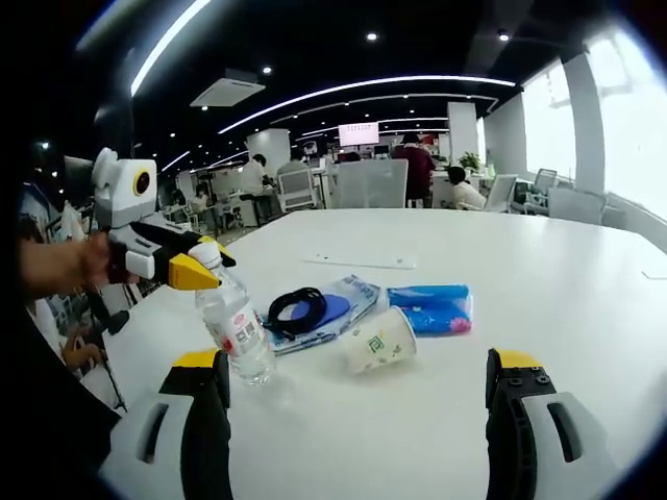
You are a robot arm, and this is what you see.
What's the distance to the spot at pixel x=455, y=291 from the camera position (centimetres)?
33.1

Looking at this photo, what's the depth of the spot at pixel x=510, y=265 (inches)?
19.0

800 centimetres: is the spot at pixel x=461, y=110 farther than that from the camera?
No

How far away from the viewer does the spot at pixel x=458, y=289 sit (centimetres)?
33.2

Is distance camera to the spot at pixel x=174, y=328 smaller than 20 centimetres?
No

